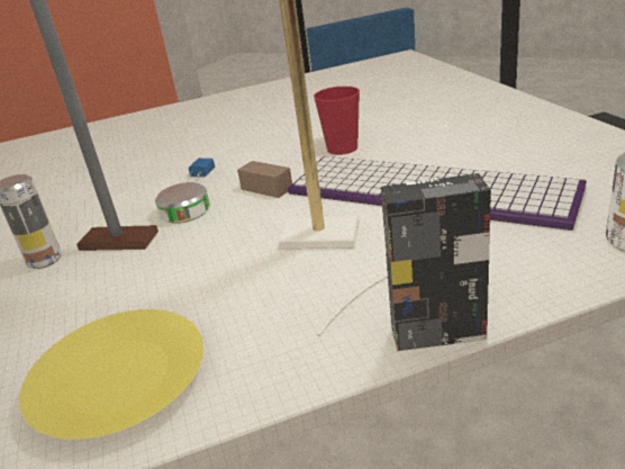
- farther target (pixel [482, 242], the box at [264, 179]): the box at [264, 179]
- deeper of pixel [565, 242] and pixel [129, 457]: pixel [565, 242]
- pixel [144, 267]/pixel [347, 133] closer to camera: pixel [144, 267]
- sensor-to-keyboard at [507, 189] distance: 86.2 cm
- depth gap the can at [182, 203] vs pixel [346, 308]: 22.5 cm
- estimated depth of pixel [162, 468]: 53.9 cm
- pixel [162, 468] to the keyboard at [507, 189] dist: 59.9 cm
